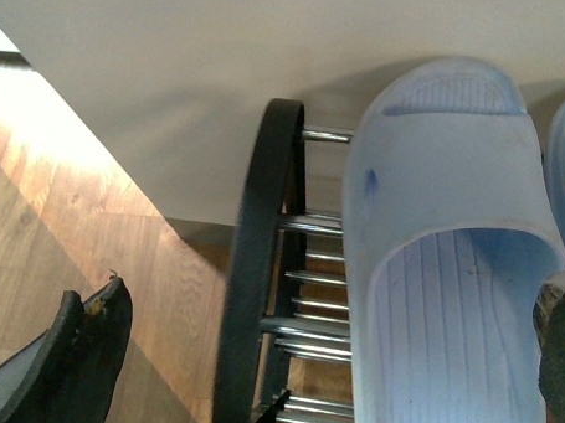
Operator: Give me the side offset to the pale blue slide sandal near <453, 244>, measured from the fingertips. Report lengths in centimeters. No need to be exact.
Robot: 8 to the right
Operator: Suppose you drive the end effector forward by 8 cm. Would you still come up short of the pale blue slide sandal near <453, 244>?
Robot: yes
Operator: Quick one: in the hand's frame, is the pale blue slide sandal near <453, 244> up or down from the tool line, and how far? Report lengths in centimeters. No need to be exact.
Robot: 8 down
